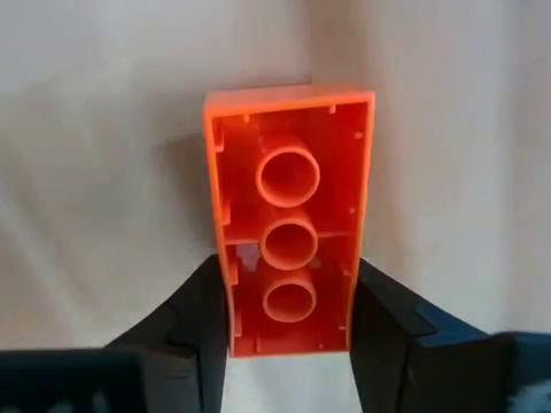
Q1. What is the depth value of the upside-down red block seen at [289, 246]?
A1. About 8.7 cm.

Q2. Need depth of the point at [420, 85] from the camera.
A2. About 9.7 cm.

Q3. How far is the point at [356, 220] from where the picture was taken?
A3. About 8.2 cm.

Q4. Check whether the distance from the camera to the point at [286, 121] is below 10 cm.
A4. Yep.

Q5. Let me know the depth of the point at [442, 34].
A5. About 9.1 cm.

Q6. What distance separates the point at [269, 335] from the camera?
A6. About 9.6 cm.

Q7. Camera distance of the point at [541, 48]?
A7. About 9.3 cm.

Q8. Estimate the true distance between the upside-down red block seen at [289, 246] and the point at [413, 21].
A8. About 6.0 cm.

